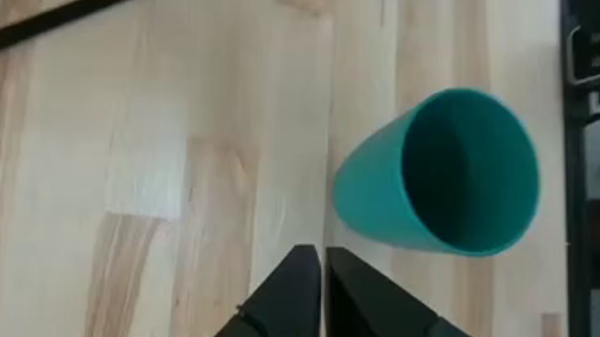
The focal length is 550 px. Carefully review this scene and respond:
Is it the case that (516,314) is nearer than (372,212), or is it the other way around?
(372,212)

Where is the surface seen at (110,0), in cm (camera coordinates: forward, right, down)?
(31.7, -11.2, -9.9)

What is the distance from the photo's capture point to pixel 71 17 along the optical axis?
1.011 ft

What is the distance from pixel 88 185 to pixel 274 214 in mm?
110

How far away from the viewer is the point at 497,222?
0.283 meters

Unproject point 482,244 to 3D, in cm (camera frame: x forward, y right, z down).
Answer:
(27.6, 9.0, 3.8)

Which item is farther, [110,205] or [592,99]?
[592,99]

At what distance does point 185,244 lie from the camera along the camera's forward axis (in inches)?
12.32

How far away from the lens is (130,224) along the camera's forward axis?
30.3 centimetres

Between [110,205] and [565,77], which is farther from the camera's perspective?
[565,77]

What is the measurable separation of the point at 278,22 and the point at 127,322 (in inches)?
8.15

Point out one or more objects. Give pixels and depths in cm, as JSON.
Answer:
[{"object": "green cup", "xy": [441, 175], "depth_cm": 32.9}]

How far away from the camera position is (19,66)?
295 mm

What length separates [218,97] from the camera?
0.335 metres

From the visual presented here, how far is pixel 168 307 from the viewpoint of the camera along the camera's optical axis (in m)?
0.304

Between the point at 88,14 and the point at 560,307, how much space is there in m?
0.374

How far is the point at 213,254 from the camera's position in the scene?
1.045 ft

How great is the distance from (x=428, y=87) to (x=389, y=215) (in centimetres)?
15.3
